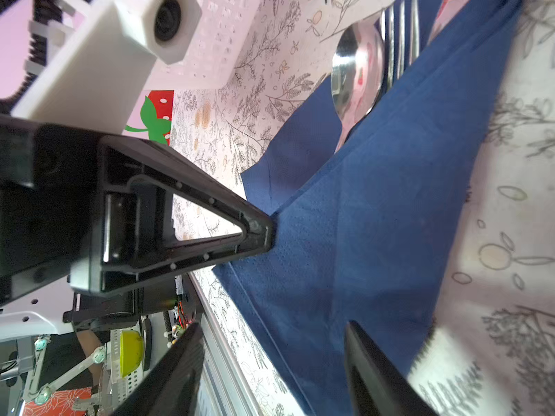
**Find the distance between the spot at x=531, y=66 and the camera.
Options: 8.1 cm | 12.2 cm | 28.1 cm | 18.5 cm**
8.1 cm

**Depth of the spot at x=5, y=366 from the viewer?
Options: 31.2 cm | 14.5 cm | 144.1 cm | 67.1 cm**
67.1 cm

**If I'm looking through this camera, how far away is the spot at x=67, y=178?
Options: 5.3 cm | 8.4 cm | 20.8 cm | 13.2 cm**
8.4 cm

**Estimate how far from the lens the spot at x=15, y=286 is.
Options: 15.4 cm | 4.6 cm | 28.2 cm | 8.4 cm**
8.4 cm

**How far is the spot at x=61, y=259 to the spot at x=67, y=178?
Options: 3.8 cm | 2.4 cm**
3.8 cm

